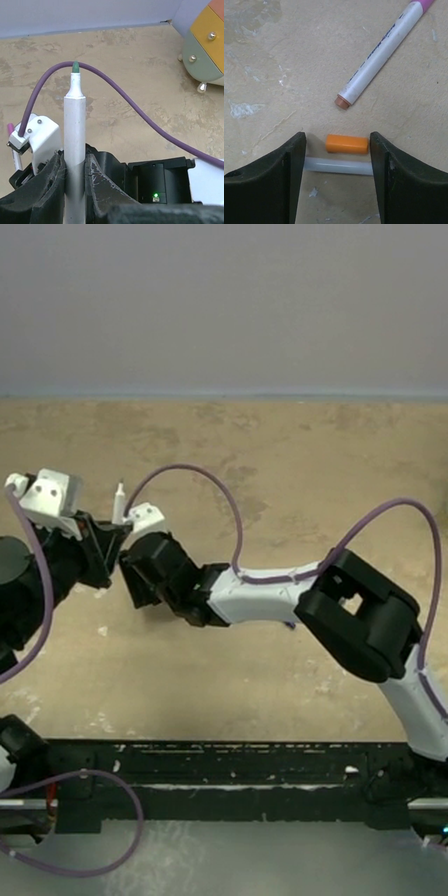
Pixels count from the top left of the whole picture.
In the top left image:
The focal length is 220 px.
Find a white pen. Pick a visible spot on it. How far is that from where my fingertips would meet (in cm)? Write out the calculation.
Where the fingertips would meet: at (76, 157), depth ≈ 14.8 cm
White pen: at (75, 130), depth ≈ 12.2 cm
Forward = object depth - fingertip depth = 12.2 - 14.8 = -2.6 cm
Right of the fingertips ≈ 0.1 cm
Down from the fingertips ≈ -1.9 cm
Total distance = √(forward² + right² + down²) = √((-2.6)² + 0.1² + (-1.9)²) = 3.2 cm
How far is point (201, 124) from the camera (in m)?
0.609
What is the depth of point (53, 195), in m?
0.080
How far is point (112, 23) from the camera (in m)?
0.779
